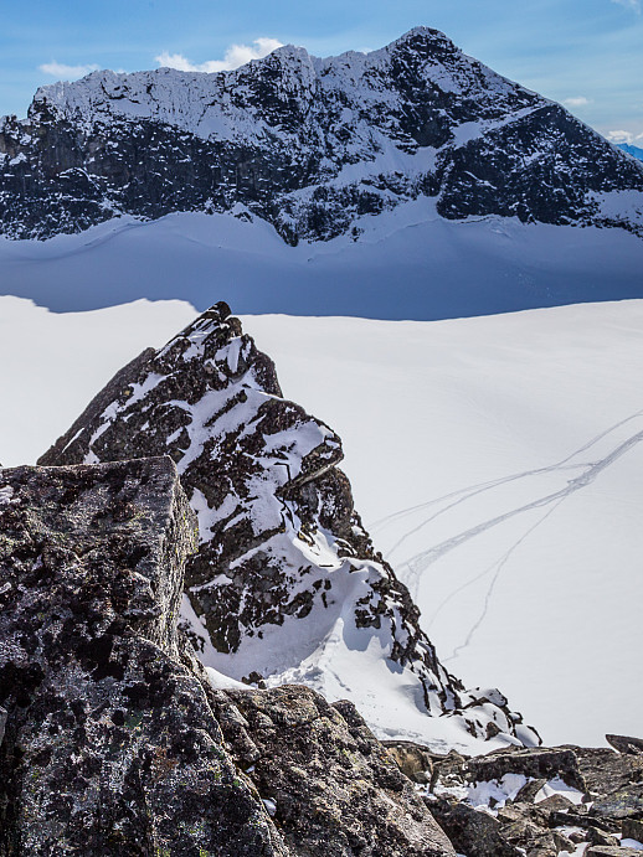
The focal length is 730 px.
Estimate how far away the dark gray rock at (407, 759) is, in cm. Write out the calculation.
Opposite edges: (397, 740), (427, 783)
True size ≈ 36.3 cm
Size in the image = √((427 - 397)² + (783 - 740)²) = 52 px
Distance = focal length · true size / size in the image = 730 · 36.3 / 52 = 509.6 cm
